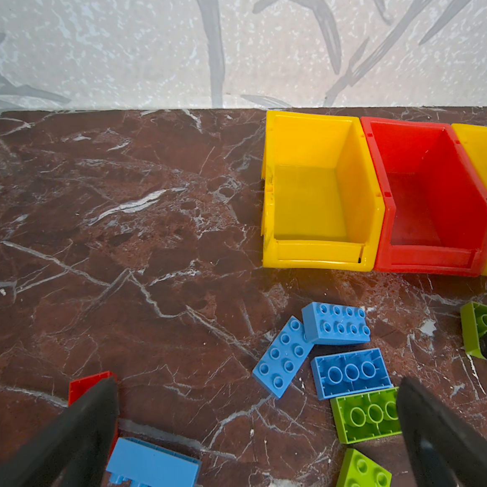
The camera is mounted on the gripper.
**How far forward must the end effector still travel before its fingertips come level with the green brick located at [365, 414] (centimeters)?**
8.7 cm

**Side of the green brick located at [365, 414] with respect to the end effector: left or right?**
right

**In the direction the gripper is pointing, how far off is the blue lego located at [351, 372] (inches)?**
4.6 in

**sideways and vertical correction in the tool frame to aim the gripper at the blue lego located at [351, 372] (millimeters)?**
90 mm to the right, 136 mm down

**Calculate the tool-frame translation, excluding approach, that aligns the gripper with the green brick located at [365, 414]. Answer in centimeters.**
9.4 cm to the right, 14.7 cm down

